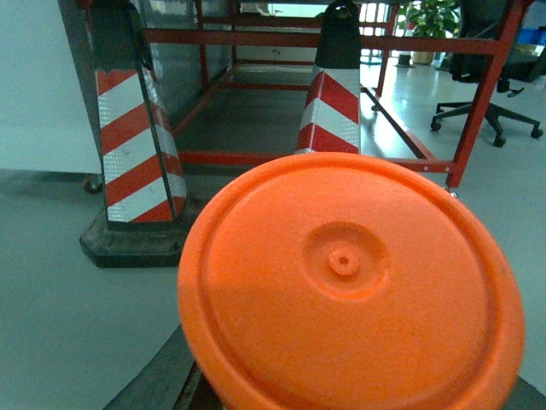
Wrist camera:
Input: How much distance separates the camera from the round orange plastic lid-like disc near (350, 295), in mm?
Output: Maybe 66 mm.
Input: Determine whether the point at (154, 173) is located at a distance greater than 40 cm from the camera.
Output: yes
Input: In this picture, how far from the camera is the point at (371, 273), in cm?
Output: The camera is 6.6 cm from the point at (371, 273).
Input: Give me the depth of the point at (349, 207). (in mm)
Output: It's about 66 mm away.
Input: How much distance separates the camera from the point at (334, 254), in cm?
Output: Somewhere near 6.7 cm.
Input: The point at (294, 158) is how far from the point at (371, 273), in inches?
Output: Roughly 1.1 in in a straight line.
